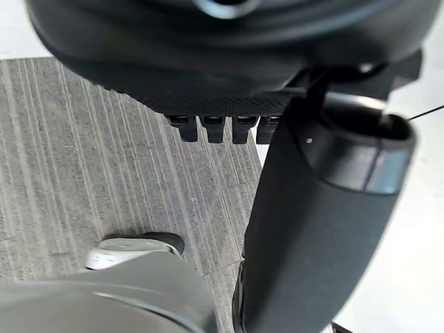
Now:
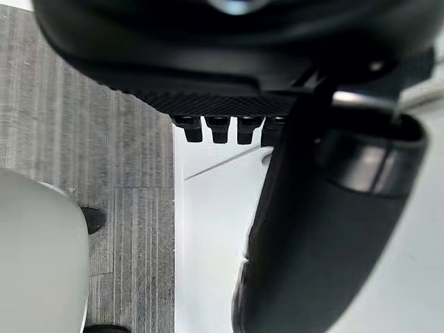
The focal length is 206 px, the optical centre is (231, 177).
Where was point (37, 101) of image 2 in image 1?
[146, 133]
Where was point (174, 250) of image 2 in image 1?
hidden
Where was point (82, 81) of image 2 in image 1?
hidden
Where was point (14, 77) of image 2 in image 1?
[122, 117]
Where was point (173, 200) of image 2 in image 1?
hidden
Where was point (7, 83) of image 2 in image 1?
[119, 123]
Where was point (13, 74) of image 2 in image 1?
[120, 115]
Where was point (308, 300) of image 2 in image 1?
on the gripper
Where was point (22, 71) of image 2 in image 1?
[126, 110]
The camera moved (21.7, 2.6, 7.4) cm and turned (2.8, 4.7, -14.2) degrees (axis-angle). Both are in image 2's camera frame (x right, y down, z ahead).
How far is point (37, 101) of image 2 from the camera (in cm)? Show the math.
Match in image 1: (146, 133)
Lens distortion: small
Corrected for the turn = (146, 133) rotated by (-2.8, -4.7, 14.2) degrees = (140, 120)
Disparity in x = 140 - 37 = 103 px
Pixels from centre = 140 - 231 = -91 px
Depth = (focal length * move right - pixels from centre * move ahead) / disparity = (206 * 21.7 - (-91) * 7.4) / 103 = (4470.2 - (-673.4)) / 103 = 5143.6 / 103 = 49.9 cm
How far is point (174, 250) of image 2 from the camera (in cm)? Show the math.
Match in image 1: hidden, so can't triangulate
Depth: about 60.1 cm
